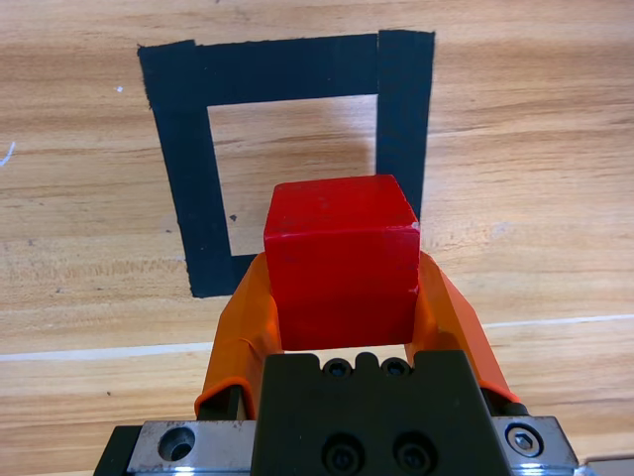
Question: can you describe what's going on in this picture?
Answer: a gripper with orange fingers is holding a red block above a light wood-grain surface. behind the block there's a square outline that looks like it's made of black tape. a thin pale line also runs across the surface.

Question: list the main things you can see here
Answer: red block, orange gripper fingers, black square outline, wood-grain surface

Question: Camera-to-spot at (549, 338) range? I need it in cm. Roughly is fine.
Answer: 20 cm

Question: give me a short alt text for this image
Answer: a gripper holds a red block near a black square outline on a wood-grain surface.

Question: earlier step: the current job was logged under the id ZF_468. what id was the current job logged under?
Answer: the job was logged under ZF_468.

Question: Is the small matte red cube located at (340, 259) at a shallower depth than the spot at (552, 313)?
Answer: yes

